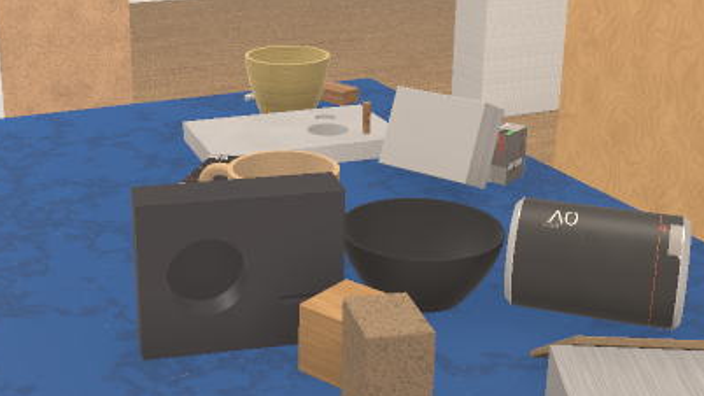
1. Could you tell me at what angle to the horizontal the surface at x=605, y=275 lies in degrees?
80°
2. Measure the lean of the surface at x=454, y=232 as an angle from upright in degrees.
25°
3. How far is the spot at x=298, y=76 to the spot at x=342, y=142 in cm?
13.4cm
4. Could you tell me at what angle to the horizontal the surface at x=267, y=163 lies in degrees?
89°
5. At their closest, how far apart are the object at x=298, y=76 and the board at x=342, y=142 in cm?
1.7cm
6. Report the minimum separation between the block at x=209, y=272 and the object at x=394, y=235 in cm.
1.8cm
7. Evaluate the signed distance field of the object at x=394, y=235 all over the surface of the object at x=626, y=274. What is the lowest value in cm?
0.5cm
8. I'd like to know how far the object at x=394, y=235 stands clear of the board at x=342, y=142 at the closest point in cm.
22.7cm
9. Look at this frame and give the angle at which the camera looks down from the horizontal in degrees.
21°
